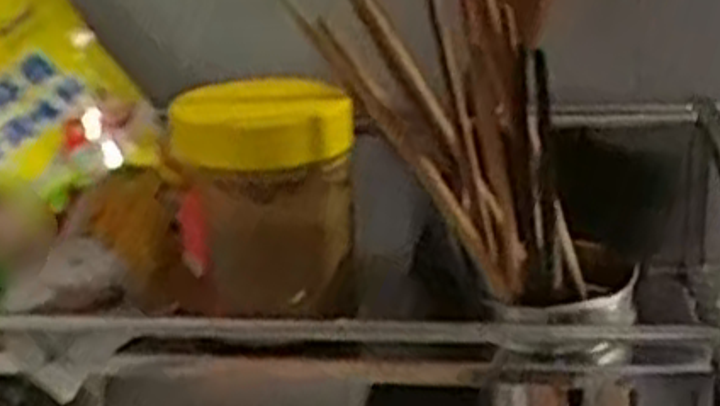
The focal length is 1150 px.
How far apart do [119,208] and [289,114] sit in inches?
3.89

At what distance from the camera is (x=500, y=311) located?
0.512m

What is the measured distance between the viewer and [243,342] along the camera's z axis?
1.644ft

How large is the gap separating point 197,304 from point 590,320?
0.174 meters

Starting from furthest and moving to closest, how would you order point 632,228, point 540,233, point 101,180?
1. point 632,228
2. point 101,180
3. point 540,233

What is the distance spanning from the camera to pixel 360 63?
530mm

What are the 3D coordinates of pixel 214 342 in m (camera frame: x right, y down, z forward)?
(-0.063, 0.061, 0.503)

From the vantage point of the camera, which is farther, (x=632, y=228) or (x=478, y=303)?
(x=632, y=228)

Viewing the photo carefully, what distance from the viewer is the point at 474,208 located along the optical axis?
482mm

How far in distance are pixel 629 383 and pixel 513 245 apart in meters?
0.079

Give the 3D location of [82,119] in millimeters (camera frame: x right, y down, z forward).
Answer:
(-131, -39, 542)

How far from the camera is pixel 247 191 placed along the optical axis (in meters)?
0.487

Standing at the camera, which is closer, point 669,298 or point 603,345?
point 603,345

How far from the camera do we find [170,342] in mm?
508

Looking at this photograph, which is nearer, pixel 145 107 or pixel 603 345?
pixel 603 345

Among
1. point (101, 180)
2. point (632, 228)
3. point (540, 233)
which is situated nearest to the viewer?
point (540, 233)

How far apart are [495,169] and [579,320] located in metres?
0.078

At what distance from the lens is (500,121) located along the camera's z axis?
442 millimetres

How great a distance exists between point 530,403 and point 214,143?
0.583ft

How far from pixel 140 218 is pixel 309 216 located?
85mm

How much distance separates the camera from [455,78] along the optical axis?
0.456 metres

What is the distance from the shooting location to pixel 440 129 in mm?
485

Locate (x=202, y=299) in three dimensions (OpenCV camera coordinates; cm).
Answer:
(-7.1, 4.4, 52.1)
